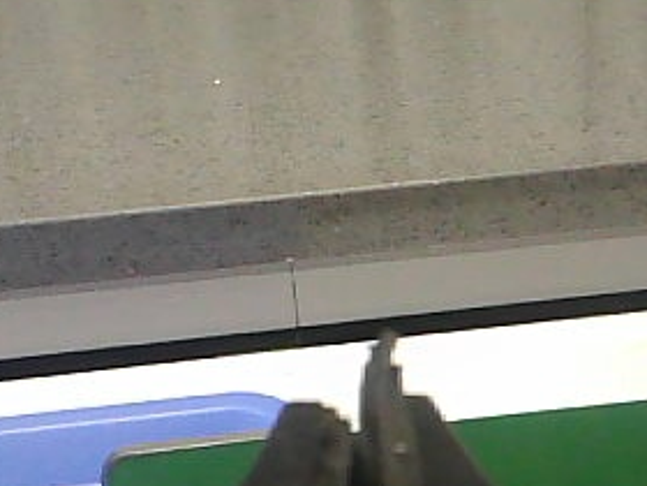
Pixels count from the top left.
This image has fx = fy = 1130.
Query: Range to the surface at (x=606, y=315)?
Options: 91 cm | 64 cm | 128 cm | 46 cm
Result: 64 cm
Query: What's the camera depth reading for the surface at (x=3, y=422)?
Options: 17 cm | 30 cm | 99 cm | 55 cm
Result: 55 cm
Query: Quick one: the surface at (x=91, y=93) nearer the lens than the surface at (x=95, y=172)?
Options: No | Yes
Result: No
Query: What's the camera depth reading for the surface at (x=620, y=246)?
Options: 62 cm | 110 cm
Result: 62 cm
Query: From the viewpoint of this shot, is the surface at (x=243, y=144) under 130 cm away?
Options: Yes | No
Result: Yes
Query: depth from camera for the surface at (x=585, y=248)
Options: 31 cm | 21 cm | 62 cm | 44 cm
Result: 62 cm
